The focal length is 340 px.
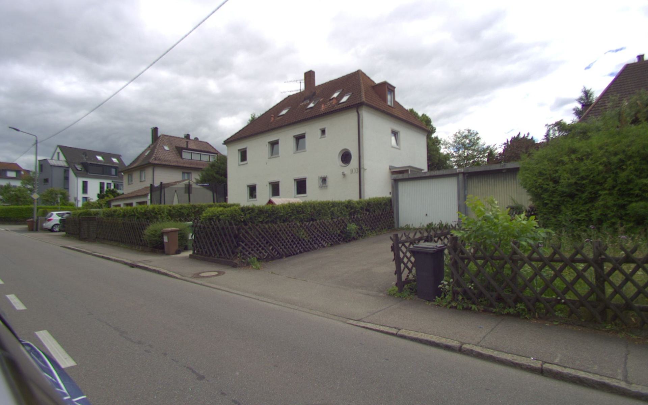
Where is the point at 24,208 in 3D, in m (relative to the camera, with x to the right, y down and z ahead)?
(-40.08, 0.91, 45.88)

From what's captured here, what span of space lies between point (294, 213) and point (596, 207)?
768 centimetres

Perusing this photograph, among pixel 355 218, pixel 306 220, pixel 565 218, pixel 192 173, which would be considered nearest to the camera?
pixel 565 218

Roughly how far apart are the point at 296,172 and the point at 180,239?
1063 centimetres

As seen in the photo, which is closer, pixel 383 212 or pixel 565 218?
pixel 565 218

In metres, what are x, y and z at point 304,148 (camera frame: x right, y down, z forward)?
(-1.07, -3.72, 24.45)

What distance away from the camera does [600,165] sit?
7.18 meters

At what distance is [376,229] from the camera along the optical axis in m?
14.2

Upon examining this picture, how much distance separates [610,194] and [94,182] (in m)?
74.2

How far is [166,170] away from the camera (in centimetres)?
3844

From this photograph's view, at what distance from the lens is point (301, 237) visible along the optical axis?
35.4ft

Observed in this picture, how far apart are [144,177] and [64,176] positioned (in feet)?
114

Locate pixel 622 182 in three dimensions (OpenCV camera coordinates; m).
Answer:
(6.28, -0.37, 6.97)

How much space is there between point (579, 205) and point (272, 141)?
18882 millimetres

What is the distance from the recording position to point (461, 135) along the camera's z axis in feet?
173

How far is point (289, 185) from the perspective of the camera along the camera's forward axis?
73.6 feet

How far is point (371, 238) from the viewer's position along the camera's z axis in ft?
42.1

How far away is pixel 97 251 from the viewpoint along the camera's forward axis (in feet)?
44.0

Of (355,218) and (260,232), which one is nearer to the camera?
(260,232)

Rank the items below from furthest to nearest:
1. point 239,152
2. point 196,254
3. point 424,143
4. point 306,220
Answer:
point 239,152
point 424,143
point 306,220
point 196,254

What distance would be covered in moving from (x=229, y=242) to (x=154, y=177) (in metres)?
31.8

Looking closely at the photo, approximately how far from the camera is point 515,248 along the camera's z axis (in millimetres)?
4891

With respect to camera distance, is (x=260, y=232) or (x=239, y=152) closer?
(x=260, y=232)
